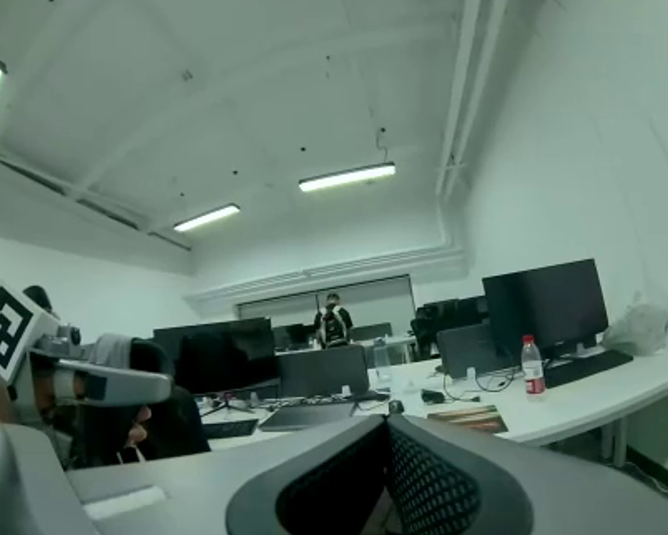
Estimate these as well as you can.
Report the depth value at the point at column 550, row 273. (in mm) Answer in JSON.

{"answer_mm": 853}

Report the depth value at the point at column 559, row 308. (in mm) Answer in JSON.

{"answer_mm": 810}

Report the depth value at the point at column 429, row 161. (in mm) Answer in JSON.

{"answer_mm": 3482}

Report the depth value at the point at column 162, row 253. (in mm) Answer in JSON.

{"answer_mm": 4574}

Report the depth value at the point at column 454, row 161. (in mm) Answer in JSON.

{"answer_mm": 2818}

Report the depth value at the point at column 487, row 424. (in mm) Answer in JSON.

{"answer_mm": 539}

